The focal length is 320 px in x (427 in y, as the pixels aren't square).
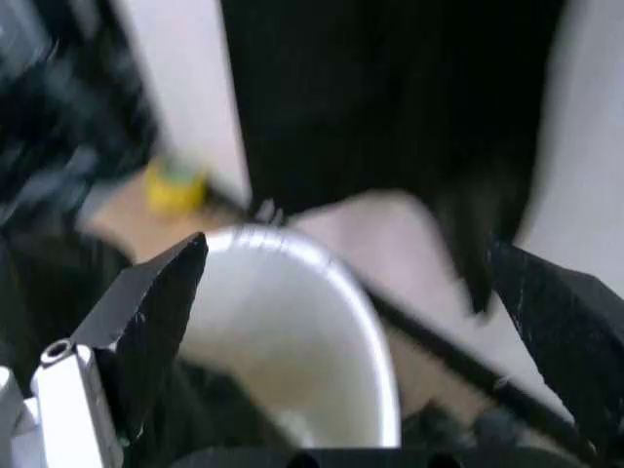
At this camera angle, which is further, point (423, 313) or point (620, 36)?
point (423, 313)

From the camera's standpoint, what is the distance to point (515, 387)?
395mm

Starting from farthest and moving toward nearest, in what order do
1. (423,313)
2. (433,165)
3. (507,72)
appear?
(423,313) → (433,165) → (507,72)

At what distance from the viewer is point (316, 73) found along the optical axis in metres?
0.267

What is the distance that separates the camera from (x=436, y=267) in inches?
15.48

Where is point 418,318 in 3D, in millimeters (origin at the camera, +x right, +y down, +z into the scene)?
(160, 89, 452)

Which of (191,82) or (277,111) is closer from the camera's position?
(277,111)

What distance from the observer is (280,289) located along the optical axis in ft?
1.039

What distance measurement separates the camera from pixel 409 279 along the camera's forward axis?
0.429 metres

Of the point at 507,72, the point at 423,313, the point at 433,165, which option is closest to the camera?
the point at 507,72

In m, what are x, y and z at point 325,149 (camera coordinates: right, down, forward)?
(0.018, -0.064, 0.315)

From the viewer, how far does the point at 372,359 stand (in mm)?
251

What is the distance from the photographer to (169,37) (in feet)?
1.745

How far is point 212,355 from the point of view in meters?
0.343

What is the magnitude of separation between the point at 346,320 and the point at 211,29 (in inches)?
14.73

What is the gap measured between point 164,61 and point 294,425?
515 mm

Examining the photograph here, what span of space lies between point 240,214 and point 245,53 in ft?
1.349

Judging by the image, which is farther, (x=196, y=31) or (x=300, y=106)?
(x=196, y=31)

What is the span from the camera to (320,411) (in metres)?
0.355

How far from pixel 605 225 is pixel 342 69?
0.237 metres

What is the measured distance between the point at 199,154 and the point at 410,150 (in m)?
0.492

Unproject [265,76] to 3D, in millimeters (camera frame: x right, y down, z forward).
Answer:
(-35, -102, 272)

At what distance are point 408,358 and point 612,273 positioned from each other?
260 mm
